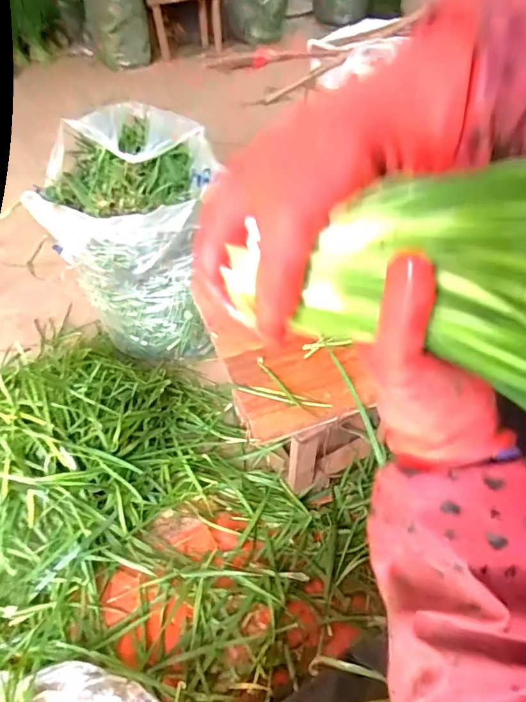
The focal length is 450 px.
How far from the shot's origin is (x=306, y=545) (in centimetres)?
80.8

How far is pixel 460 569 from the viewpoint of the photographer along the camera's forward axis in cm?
20.1

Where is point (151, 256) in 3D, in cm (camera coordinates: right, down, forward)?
(-24.5, -20.7, 99.2)

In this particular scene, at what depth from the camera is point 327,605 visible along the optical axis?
0.737 m

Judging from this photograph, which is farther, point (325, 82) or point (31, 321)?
point (31, 321)

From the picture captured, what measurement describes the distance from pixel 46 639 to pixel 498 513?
773 millimetres

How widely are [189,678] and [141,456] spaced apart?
37.7cm

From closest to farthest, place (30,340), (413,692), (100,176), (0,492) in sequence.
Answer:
(413,692), (0,492), (100,176), (30,340)

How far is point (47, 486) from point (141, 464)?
0.557 ft

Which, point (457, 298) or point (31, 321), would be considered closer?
point (457, 298)

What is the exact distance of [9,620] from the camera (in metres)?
0.737

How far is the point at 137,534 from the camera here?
826mm

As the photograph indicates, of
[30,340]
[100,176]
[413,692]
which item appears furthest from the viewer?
[30,340]

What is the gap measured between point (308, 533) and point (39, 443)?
1.673 feet

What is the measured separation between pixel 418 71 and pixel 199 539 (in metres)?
0.799

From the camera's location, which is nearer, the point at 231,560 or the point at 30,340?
the point at 231,560

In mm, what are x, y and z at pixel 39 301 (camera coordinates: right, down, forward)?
(-688, -152, 1388)

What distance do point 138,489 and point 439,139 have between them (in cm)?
80.7

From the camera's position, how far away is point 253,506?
2.855 feet

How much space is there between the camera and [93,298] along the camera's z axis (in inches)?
44.54

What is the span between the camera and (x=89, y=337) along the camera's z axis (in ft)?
4.167

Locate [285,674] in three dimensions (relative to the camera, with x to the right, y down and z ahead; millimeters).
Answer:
(34, 479, 668)

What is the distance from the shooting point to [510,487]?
21.8 cm
